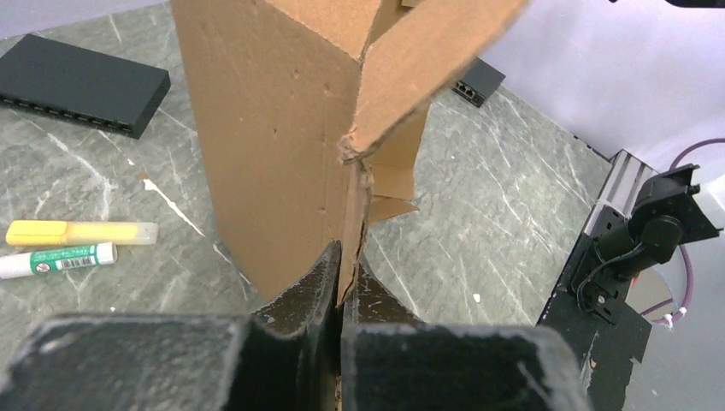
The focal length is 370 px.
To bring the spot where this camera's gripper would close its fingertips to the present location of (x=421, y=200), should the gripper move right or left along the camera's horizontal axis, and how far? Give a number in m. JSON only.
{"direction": "right", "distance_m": 0.086}

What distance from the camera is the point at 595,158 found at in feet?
2.150

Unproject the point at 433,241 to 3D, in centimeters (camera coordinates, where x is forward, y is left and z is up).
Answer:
(45.6, -8.8, -4.2)

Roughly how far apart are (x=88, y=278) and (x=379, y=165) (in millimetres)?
326

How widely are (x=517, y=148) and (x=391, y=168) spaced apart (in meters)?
0.261

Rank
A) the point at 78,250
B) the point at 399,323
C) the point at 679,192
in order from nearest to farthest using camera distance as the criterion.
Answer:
the point at 399,323
the point at 78,250
the point at 679,192

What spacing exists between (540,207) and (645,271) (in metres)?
0.171

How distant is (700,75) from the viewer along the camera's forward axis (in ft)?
1.862

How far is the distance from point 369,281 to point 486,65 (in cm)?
68.7

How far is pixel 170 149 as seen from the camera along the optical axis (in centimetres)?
42.7

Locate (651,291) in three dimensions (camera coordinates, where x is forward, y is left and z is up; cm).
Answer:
(50.6, -40.3, -11.6)

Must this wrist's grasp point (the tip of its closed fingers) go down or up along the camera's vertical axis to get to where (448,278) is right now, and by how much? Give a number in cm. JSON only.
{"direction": "down", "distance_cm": 6.5}

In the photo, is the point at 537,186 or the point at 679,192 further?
the point at 537,186

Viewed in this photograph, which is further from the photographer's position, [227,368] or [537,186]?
[537,186]

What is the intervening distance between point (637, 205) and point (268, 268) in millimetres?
427

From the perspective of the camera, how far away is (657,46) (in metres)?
0.579

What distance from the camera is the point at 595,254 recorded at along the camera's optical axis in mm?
499

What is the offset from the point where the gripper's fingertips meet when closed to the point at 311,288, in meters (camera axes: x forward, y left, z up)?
(-0.054, 0.007, -0.003)

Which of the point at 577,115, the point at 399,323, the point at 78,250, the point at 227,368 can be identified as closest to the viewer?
the point at 227,368

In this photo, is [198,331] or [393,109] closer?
[198,331]

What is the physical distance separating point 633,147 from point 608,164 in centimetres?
7.8

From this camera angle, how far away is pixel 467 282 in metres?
0.437

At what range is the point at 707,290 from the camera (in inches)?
21.20

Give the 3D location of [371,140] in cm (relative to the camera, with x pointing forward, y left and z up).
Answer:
(8.4, -0.2, 1.5)

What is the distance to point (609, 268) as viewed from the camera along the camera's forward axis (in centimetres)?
48.7

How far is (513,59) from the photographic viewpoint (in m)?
0.725

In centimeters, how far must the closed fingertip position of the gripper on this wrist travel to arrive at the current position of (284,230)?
8.1
